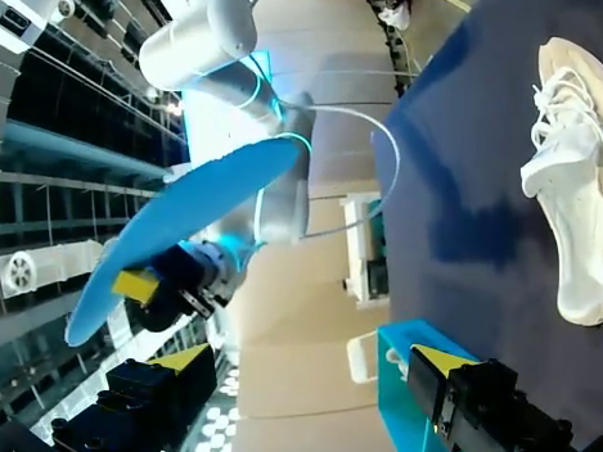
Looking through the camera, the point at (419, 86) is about 0.57 metres away.
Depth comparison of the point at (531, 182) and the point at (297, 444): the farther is the point at (297, 444).
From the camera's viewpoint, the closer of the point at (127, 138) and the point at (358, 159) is the point at (358, 159).
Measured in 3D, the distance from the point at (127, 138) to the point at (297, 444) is 6.42 metres.
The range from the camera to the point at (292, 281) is 2.45 metres.
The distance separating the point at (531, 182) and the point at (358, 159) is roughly 2.17 metres.
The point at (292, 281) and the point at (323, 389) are 1.08 metres apart.
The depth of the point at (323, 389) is 2.21 metres.
